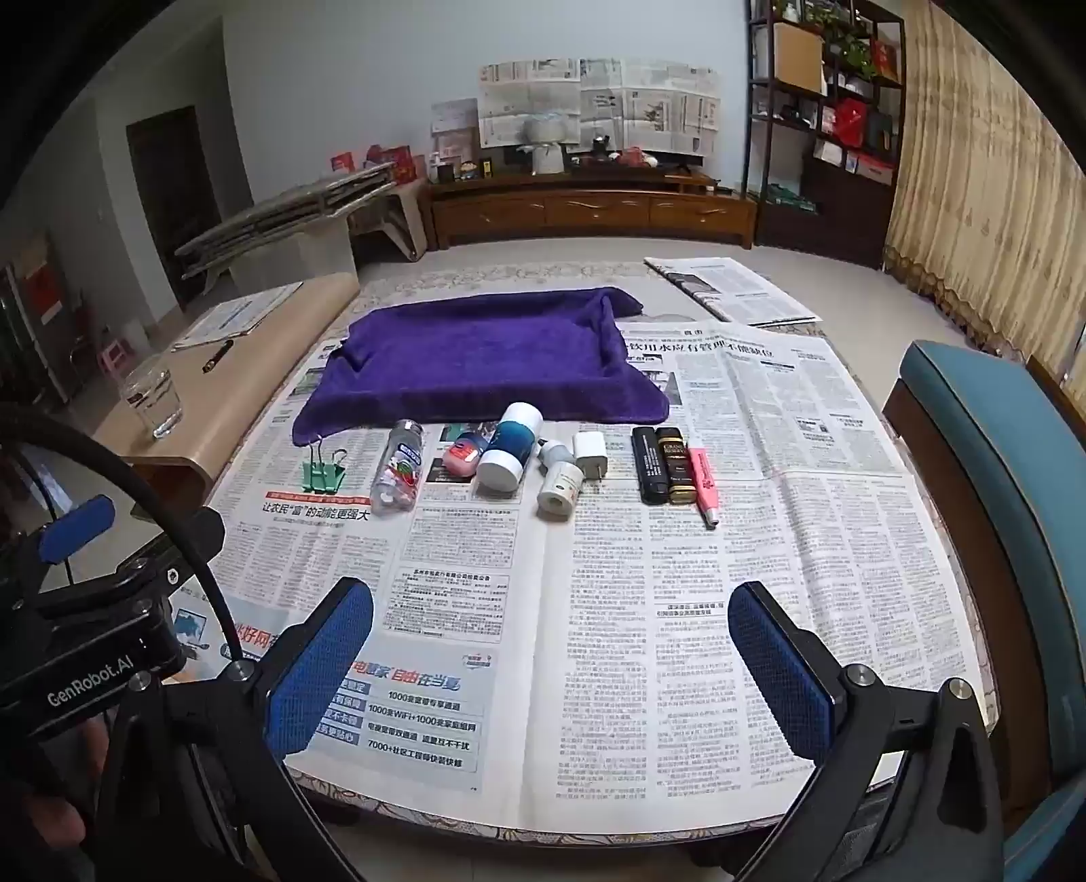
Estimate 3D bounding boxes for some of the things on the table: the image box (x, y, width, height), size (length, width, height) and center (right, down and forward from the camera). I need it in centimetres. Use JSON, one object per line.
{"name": "clear plastic bottle", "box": [370, 420, 52, 95], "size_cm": [8.1, 3.7, 3.3], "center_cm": [-12.0, 1.9, 34.9]}
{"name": "blue white bottle", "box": [476, 402, 67, 91], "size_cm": [7.3, 3.4, 3.4], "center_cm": [-2.4, 0.7, 34.9]}
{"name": "white power adapter", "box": [573, 431, 34, 49], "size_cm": [2.7, 2.5, 2.4], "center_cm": [3.8, 1.4, 34.2]}

